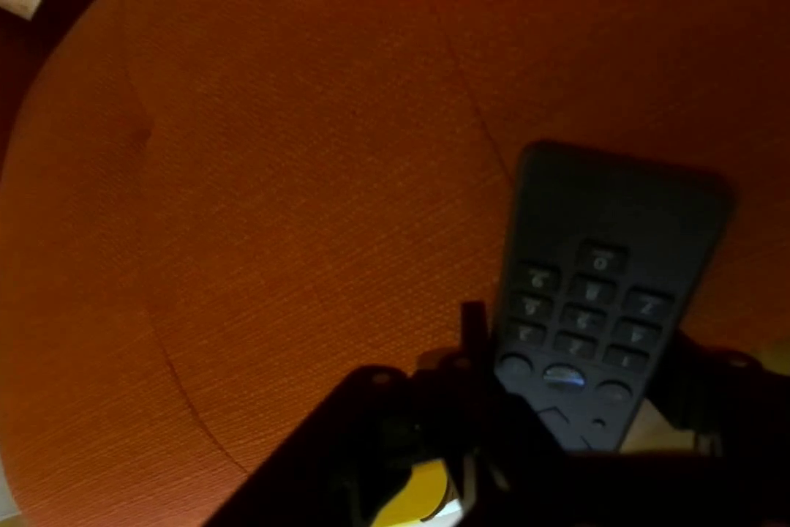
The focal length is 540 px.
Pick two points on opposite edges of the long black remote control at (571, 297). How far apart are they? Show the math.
Actual size ≈ 4.5 cm
Opposite edges: (501, 284), (680, 319)
Size in pixels = √((680 - 501)² + (319 - 284)²) = 182 px
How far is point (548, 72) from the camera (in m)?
0.182
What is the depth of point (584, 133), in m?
0.177
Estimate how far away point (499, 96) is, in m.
0.188
